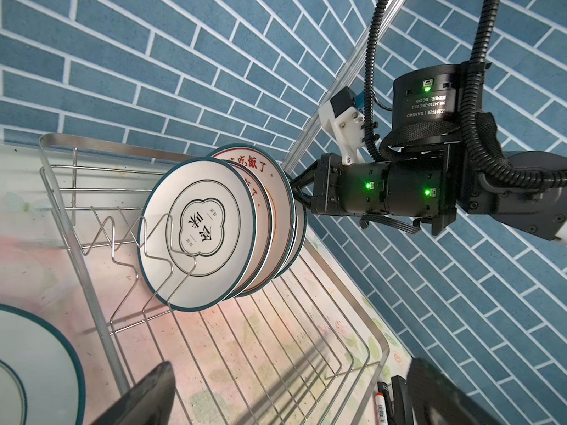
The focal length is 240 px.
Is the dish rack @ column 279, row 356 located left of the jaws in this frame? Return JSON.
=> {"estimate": true}
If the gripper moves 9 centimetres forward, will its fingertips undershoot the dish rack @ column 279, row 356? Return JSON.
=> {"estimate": true}
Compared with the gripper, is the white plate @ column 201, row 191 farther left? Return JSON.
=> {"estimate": true}
